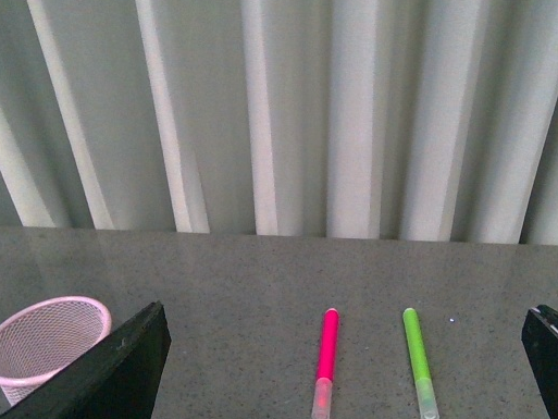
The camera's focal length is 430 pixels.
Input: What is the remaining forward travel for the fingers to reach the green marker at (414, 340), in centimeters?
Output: 24.8 centimeters
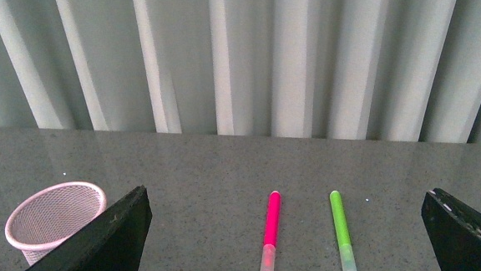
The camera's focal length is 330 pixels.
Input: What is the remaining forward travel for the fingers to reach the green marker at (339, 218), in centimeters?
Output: 24.3 centimeters
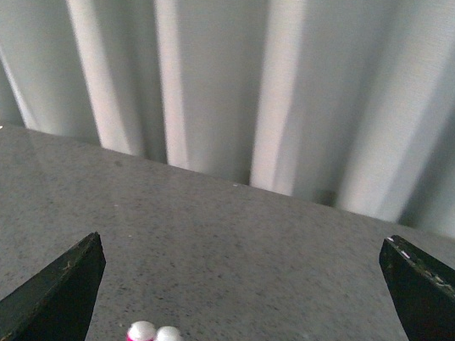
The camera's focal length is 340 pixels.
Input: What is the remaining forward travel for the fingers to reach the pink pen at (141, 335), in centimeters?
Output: 4.0 centimeters
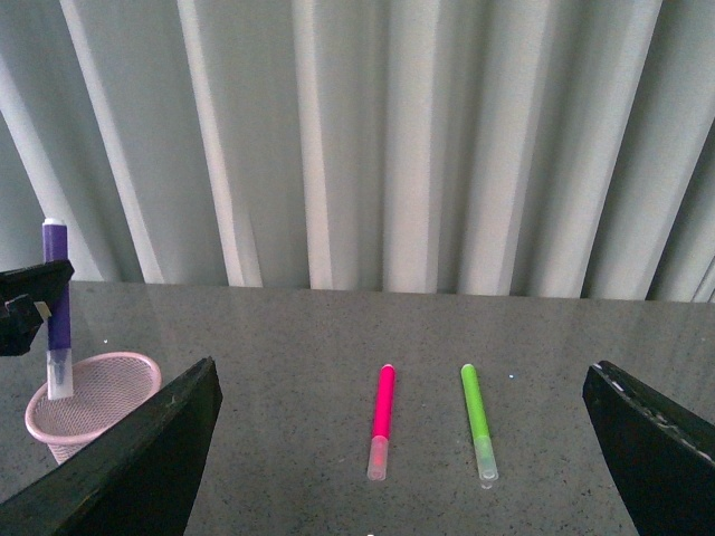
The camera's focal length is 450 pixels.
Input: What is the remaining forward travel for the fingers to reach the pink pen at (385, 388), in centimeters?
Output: 26.1 centimeters
